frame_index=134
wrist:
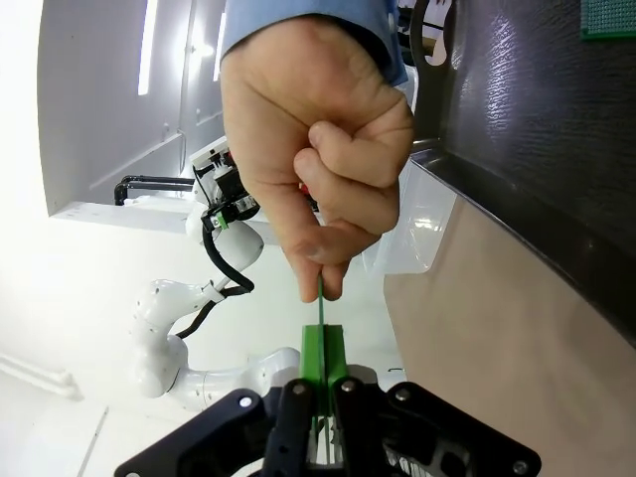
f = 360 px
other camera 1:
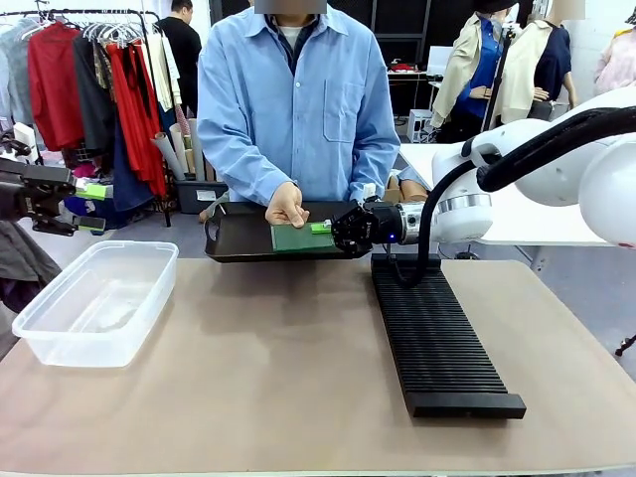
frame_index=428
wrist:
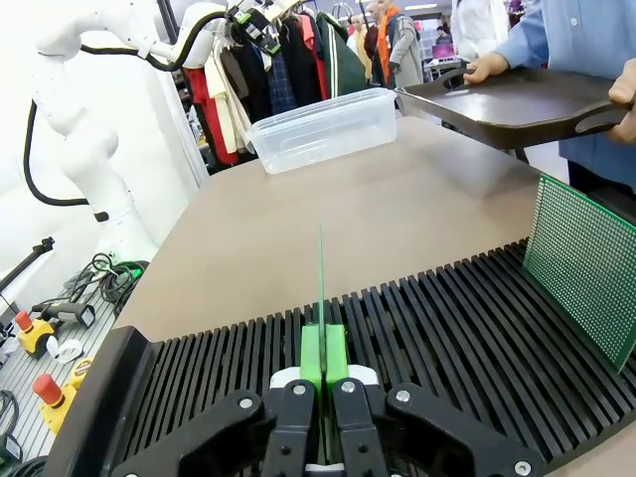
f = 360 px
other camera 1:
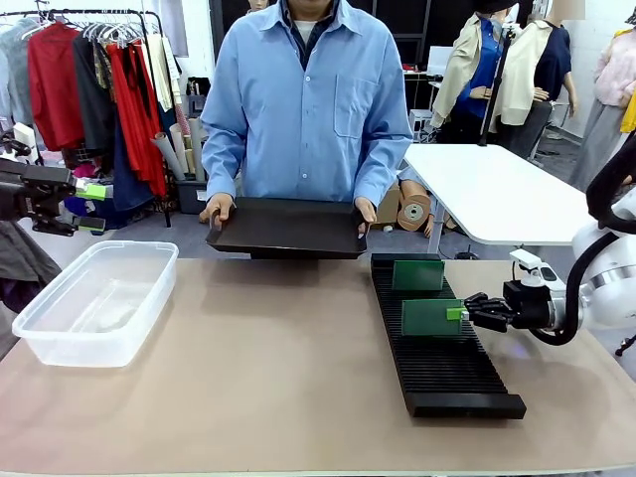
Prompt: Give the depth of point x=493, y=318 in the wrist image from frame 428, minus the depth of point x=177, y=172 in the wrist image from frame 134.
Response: -3.73 m

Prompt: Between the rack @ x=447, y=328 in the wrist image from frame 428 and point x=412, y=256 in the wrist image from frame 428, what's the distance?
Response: 0.12 m

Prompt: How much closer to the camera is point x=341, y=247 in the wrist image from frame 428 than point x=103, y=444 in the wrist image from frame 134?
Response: 1.91 m

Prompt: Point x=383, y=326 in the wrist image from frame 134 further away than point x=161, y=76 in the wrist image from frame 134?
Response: no

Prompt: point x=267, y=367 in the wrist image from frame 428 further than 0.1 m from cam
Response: yes

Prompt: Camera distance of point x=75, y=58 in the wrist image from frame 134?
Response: 1.62 m

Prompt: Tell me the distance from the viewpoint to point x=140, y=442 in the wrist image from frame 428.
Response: 0.19 m

